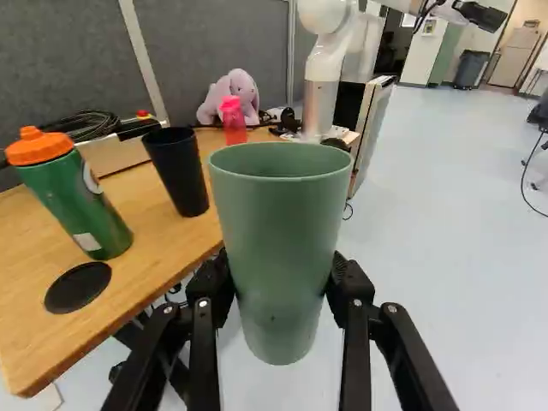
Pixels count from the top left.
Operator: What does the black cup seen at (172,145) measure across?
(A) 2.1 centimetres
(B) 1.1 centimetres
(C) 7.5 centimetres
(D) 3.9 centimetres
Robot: (C) 7.5 centimetres
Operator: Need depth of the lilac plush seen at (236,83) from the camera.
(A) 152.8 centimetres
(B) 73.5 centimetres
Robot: (B) 73.5 centimetres
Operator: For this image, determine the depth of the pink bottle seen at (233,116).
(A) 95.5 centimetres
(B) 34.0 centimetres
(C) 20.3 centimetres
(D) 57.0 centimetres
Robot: (D) 57.0 centimetres
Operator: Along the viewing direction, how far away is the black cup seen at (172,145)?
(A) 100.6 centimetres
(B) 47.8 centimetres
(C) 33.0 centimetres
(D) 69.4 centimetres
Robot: (C) 33.0 centimetres
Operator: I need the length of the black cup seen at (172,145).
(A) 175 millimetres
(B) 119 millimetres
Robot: (A) 175 millimetres
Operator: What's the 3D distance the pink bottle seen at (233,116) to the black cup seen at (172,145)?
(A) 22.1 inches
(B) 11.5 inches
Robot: (B) 11.5 inches
